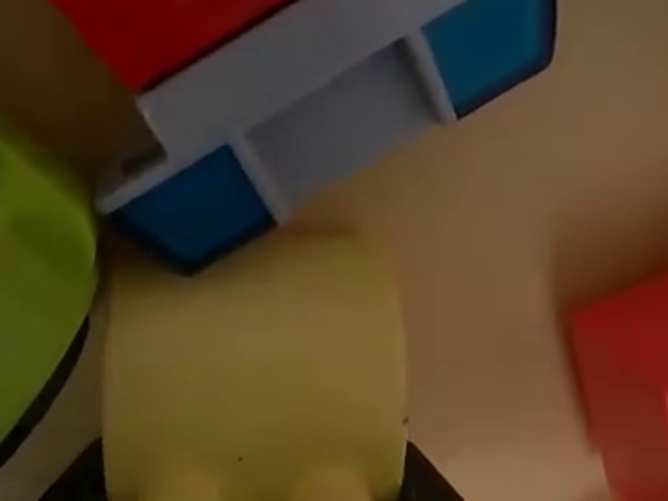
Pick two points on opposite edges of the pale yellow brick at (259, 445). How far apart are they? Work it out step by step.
Real span ≈ 3.0 cm
Edges: (104, 445), (405, 445)
Span in the image = 405 − 104 = 301 px
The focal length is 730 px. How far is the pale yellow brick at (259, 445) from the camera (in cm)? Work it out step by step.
Distance from the camera = focal length × real span ÷ span in the image = 730 × 3.0 ÷ 301 = 7.3 cm
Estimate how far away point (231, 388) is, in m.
0.072
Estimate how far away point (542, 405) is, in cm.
10.0
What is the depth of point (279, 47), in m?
0.064
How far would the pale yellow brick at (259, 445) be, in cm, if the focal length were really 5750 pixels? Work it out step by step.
Distance from the camera = focal length × real span ÷ span in the image = 5750 × 3.0 ÷ 301 = 57.3 cm
